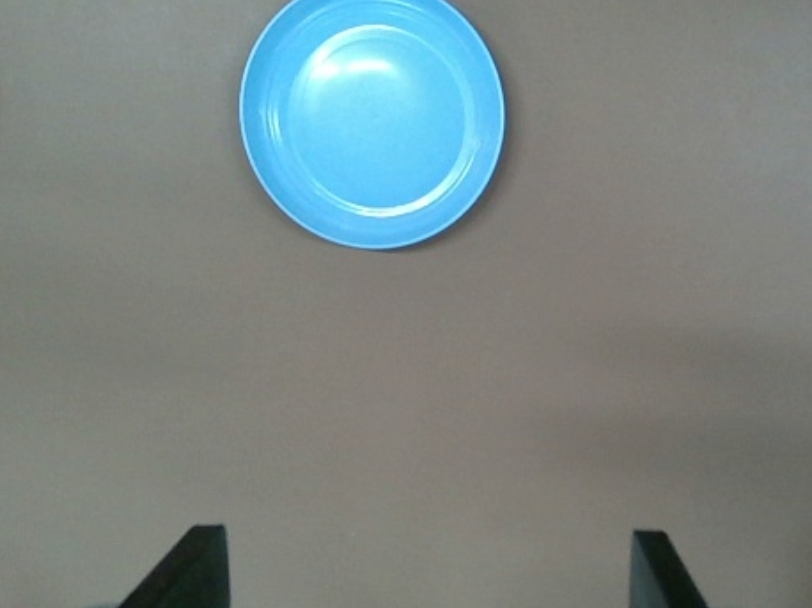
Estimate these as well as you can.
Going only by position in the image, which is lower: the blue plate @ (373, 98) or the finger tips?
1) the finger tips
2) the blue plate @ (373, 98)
1)
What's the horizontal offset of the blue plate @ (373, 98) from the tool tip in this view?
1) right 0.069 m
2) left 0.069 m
2)
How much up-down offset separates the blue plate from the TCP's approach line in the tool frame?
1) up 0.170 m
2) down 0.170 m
1)
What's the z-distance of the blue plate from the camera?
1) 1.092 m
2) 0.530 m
2)
